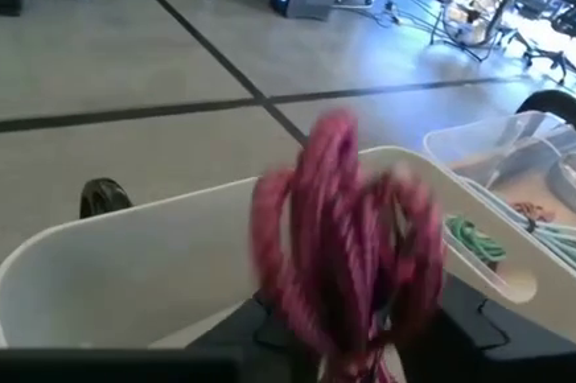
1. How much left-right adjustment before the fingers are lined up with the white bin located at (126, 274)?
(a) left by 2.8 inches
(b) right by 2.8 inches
(a)
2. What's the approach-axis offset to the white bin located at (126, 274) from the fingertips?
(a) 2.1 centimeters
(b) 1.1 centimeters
(a)
